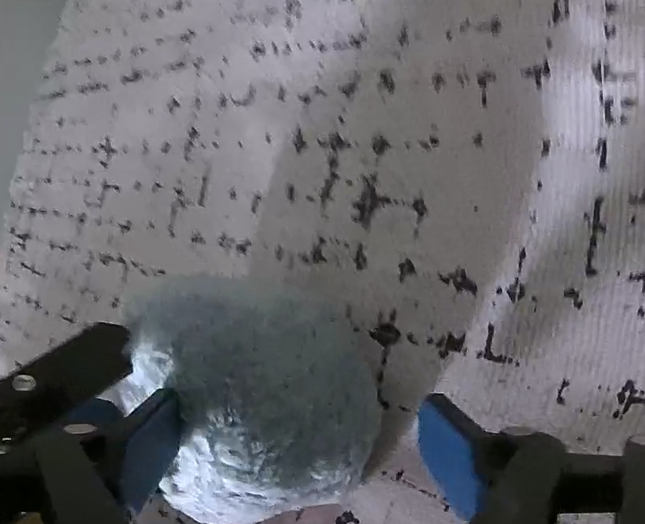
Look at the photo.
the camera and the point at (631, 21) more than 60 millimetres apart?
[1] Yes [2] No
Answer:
[1]
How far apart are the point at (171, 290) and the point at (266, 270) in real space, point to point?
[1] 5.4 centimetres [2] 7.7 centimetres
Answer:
[2]
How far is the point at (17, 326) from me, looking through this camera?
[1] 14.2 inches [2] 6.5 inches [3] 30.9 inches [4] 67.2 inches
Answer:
[1]
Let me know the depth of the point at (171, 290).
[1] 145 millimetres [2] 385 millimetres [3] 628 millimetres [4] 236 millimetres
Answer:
[1]
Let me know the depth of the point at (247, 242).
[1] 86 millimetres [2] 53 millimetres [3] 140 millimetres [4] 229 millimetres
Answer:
[4]
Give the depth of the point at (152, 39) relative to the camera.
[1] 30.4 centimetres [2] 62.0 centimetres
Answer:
[1]
